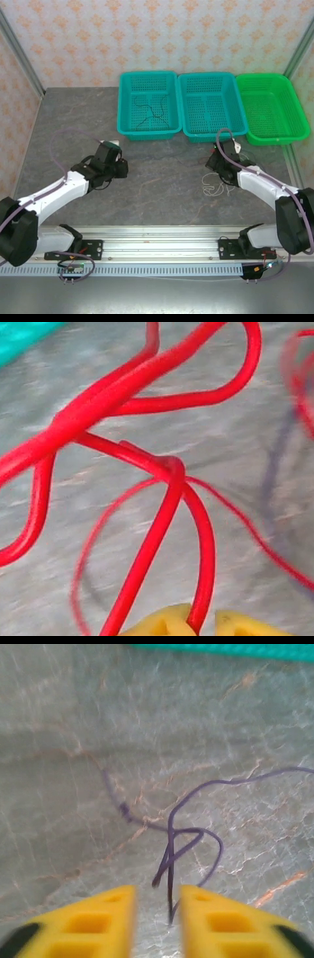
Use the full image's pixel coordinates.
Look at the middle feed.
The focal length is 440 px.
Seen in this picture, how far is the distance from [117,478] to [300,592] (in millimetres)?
77

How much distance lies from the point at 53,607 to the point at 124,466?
60 millimetres

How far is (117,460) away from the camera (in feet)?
0.549

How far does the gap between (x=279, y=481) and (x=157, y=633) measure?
0.252 feet

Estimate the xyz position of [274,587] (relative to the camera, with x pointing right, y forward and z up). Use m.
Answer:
(0.038, 0.139, -0.035)

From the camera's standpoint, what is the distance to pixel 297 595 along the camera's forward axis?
0.445 feet

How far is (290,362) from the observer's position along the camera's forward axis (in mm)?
143

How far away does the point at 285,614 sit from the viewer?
137mm

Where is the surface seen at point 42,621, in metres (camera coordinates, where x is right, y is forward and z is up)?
(-0.043, 0.174, -0.054)

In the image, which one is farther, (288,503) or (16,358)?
(16,358)

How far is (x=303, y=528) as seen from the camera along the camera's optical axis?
13.7 centimetres

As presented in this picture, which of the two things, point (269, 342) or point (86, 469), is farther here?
point (86, 469)

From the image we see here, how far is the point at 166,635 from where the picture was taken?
0.264 ft

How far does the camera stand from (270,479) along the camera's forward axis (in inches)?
5.61

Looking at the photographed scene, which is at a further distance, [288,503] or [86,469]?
[86,469]

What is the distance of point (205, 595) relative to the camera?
0.295ft

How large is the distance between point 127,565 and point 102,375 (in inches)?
2.88

